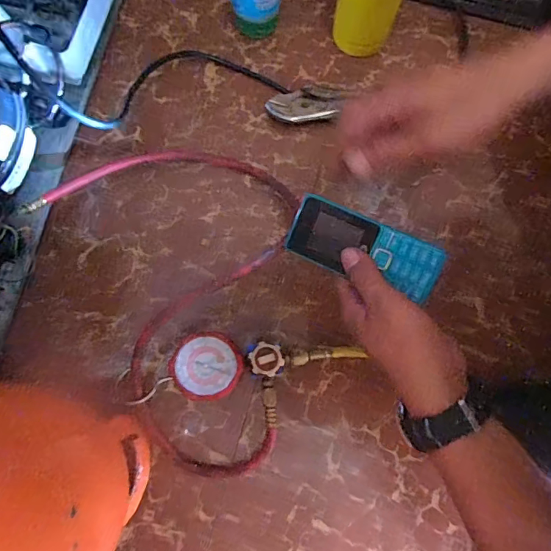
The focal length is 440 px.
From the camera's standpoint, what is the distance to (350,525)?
48.0 cm

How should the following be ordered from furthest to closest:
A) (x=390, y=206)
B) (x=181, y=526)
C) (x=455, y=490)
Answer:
(x=390, y=206)
(x=181, y=526)
(x=455, y=490)

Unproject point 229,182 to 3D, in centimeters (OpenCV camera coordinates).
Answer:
(-5.8, -11.6, 55.0)

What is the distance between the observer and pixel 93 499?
389 mm

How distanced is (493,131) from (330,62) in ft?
1.09

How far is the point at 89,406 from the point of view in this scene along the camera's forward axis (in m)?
0.47

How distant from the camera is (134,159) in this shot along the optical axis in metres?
0.52

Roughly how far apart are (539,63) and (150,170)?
1.380 ft

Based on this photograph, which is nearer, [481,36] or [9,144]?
[9,144]

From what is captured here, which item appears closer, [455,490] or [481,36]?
[455,490]

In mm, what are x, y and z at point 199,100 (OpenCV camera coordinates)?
(-99, -229, 575)

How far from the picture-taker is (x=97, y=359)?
0.50 m

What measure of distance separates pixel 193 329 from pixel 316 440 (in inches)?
7.40

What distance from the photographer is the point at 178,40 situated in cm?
58.7

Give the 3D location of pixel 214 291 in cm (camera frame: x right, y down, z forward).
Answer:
(-7.2, 1.8, 52.3)

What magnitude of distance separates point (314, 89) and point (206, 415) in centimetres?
42.1

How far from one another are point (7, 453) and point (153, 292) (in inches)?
8.39

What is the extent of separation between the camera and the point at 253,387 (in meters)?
0.51

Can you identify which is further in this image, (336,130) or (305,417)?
(336,130)

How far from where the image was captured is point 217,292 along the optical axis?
0.52 m

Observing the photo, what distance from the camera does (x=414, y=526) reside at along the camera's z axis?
0.48 m

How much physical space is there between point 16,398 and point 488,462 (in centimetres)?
44.0

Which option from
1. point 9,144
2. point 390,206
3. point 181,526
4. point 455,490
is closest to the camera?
point 455,490
